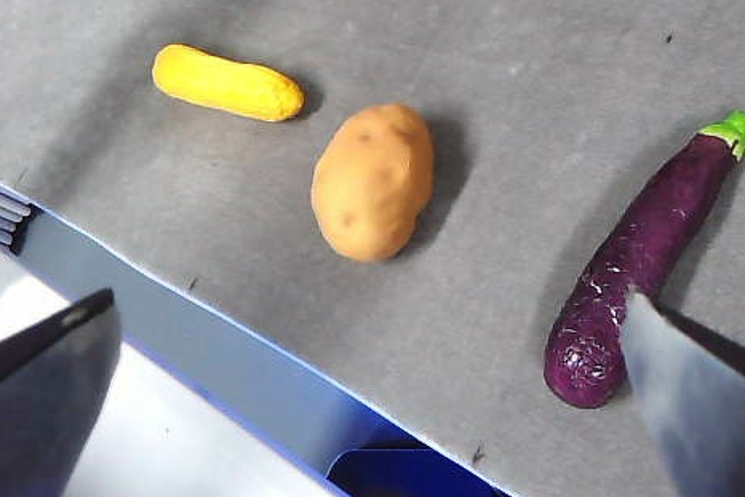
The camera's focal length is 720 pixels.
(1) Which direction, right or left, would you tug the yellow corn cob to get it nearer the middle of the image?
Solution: right
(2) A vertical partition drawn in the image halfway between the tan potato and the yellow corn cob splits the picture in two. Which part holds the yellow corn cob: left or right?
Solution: left
